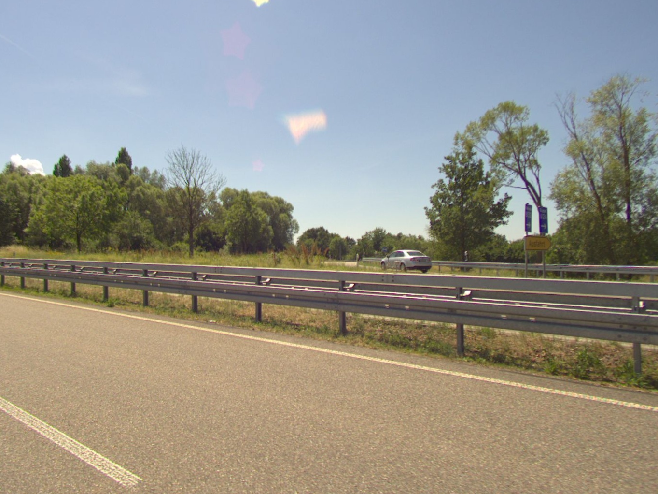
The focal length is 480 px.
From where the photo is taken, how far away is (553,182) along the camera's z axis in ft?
93.5

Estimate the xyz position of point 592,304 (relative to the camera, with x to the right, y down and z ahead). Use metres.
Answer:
(2.95, 0.63, 5.91)

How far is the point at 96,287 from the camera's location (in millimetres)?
14473

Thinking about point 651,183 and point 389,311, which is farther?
point 651,183

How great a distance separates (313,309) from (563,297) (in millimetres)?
4462

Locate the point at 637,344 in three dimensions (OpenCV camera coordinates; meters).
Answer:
(3.38, 1.05, 5.85)

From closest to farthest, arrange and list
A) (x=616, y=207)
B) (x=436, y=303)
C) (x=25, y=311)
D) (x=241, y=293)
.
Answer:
(x=436, y=303) < (x=241, y=293) < (x=25, y=311) < (x=616, y=207)

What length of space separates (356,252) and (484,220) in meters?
10.2

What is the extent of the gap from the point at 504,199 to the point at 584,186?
751cm

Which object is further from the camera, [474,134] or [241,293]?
[474,134]

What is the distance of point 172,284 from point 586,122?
91.3 ft

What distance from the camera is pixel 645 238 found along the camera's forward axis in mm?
25951

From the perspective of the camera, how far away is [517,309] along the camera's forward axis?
6374 mm

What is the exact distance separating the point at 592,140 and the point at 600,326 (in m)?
23.8

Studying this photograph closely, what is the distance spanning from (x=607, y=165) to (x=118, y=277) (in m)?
27.1

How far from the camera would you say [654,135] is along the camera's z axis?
84.8ft

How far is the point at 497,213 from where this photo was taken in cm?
3463

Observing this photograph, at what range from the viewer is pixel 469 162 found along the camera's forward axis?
35614 mm

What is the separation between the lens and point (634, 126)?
2593 centimetres

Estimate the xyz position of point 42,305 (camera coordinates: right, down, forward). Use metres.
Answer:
(-6.81, 1.35, 10.74)

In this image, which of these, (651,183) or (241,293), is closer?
(241,293)

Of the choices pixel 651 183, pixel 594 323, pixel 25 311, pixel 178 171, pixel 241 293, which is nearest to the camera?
pixel 594 323

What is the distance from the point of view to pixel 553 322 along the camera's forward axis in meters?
6.10
